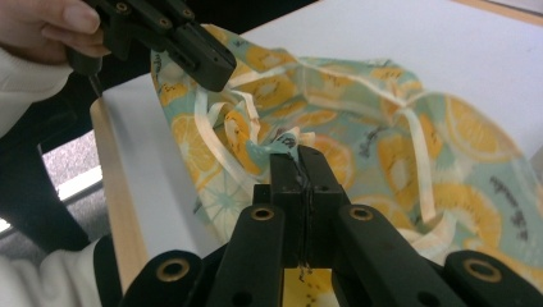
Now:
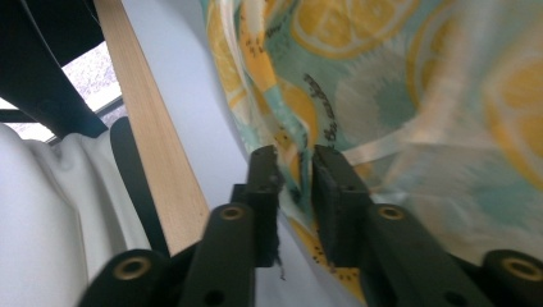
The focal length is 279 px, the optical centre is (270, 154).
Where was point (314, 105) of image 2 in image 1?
hidden
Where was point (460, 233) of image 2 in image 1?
out of view
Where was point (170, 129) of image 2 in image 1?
hidden
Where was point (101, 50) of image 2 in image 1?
[85, 137]
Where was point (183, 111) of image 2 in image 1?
hidden
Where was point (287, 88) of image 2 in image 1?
hidden
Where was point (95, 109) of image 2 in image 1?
[67, 196]
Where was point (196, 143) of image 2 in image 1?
hidden
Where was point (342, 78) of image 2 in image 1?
hidden
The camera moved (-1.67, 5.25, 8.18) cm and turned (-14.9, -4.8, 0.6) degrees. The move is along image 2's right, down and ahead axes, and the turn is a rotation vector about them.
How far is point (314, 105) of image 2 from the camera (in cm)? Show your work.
In image 1: hidden, so can't triangulate
Depth by eye ≈ 14.3 cm
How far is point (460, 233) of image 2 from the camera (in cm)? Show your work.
In image 1: out of view, so can't triangulate
Depth by eye ≈ 9.8 cm
